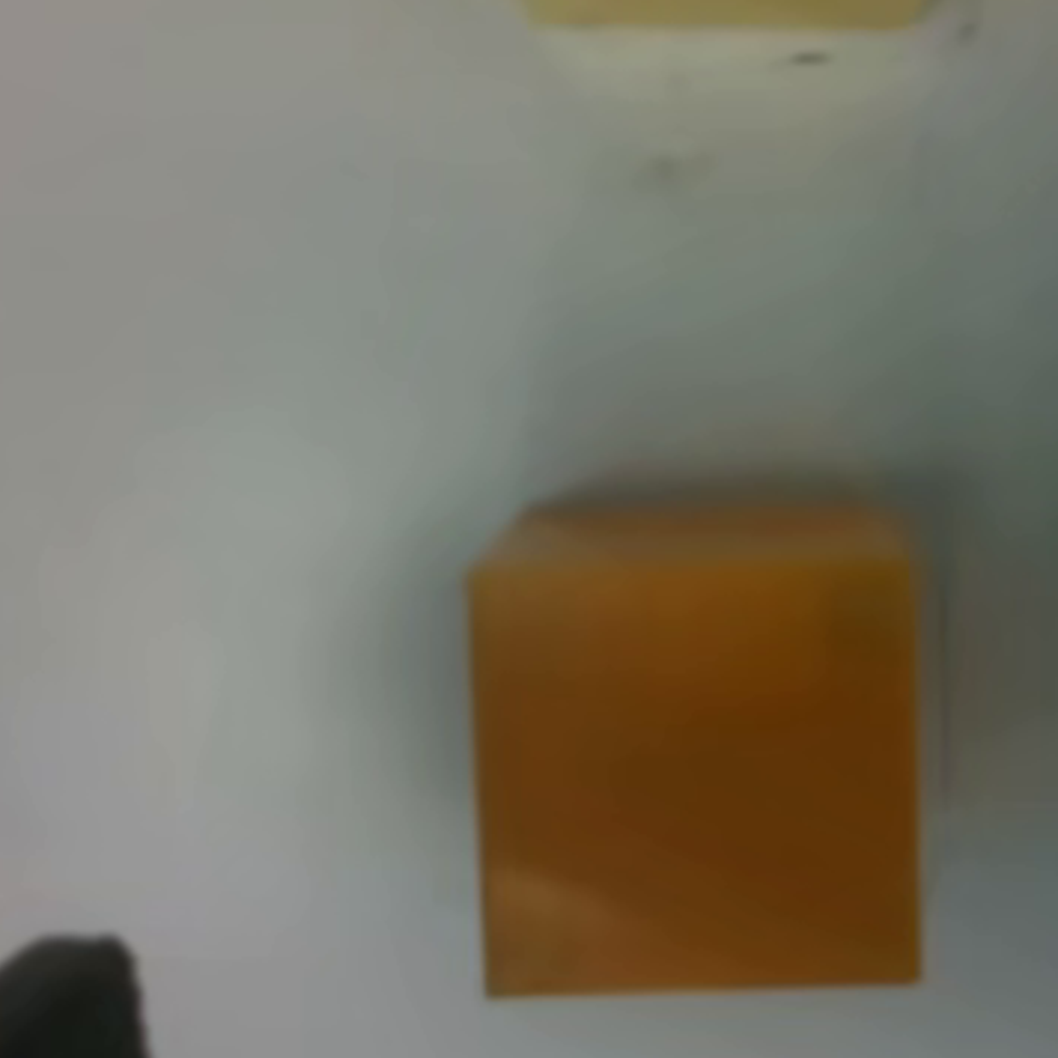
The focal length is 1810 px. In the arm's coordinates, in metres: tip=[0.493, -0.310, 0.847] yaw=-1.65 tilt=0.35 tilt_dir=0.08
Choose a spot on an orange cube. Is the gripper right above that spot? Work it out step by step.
Orange cube: pixel (695, 675)
Where the gripper would land: (763, 846)
Offset right in the picture ≈ -0.006 m
Offset up in the picture ≈ 0.016 m
Picture right, in the arm's axes = (cos(yaw), sin(yaw)) = (cos(-1.65), sin(-1.65)) = (-0.079, -0.997)
Picture up, in the arm's axes = (-sin(yaw), cos(yaw)) = (0.997, -0.079)
Move = offset right × picture right + offset up × picture up = -0.006 × (-0.079, -0.997) + 0.016 × (0.997, -0.079) = (0.016, 0.005) m
New position = tip + move = (0.493, -0.310) + (0.016, 0.005) = (0.509, -0.305) m
Length of the move = √(0.016² + 0.005²) = 0.017 m
Lined up (within 0.02 m)? 0.017 < 0.02, so yes
